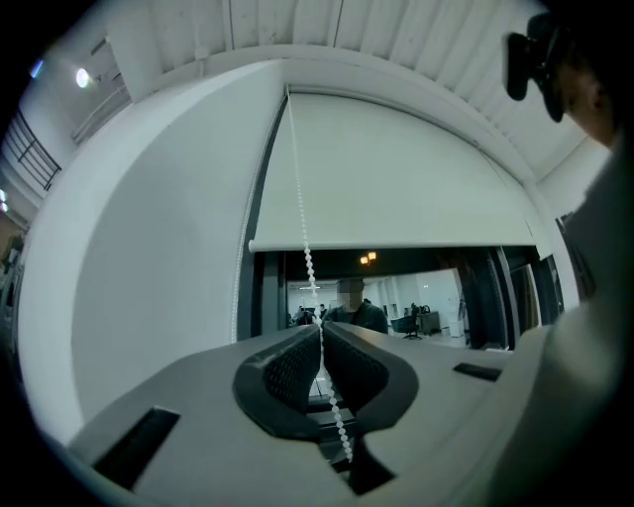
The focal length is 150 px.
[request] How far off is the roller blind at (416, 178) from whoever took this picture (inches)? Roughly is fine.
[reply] 14in
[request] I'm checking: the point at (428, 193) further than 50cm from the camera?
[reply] no
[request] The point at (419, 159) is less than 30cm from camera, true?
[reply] no
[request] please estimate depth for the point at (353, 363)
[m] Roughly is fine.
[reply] 0.07m
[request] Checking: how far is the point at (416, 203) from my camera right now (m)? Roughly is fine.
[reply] 0.32m
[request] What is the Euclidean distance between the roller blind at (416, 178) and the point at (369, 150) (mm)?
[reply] 163mm
